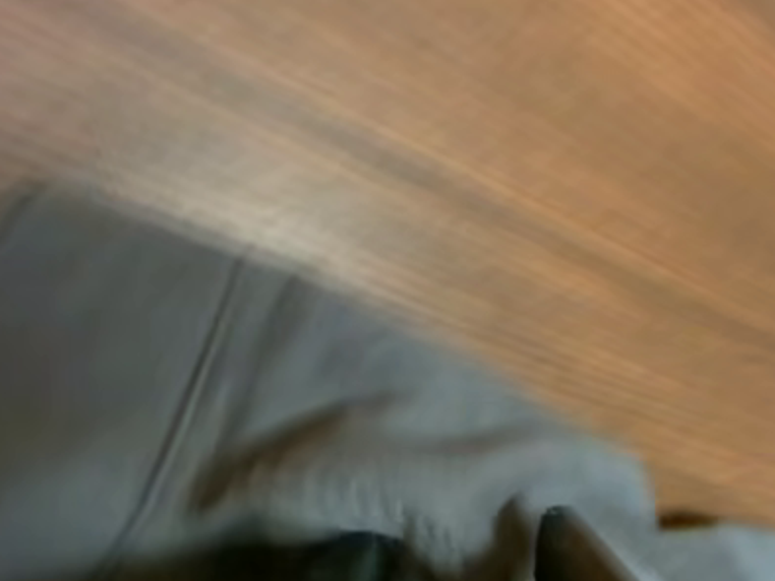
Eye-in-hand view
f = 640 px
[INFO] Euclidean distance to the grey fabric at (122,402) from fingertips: 4.0 inches.
